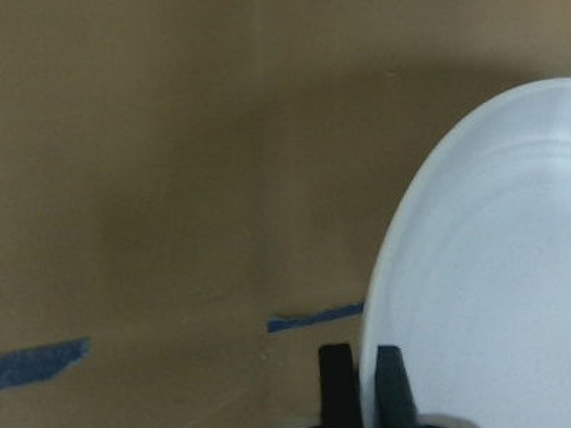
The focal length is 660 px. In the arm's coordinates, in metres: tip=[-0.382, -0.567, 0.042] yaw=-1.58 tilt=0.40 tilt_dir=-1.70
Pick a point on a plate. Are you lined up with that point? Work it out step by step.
Plate: pixel (564, 290)
Spot straight below the gripper: (288, 317)
Error right in the image ≈ 0.088 m
Error up in the image ≈ 0.002 m
Image right, in the arm's axes = (cos(yaw), sin(yaw)) = (cos(-1.58), sin(-1.58)) = (-0.009, -1.000)
Image up, in the arm's axes = (-sin(yaw), cos(yaw)) = (1.000, -0.009)
Move = error right × image right + error up × image up = 0.088 × (-0.009, -1.000) + 0.002 × (1.000, -0.009) = (0.001, -0.088) m
New position = tip + move = (-0.382, -0.567) + (0.001, -0.088) = (-0.381, -0.655) m
Length of the move = √(0.001² + (-0.088)²) = 0.088 m
Lined up (within 0.02 m)? 0.088 ≥ 0.02, so no
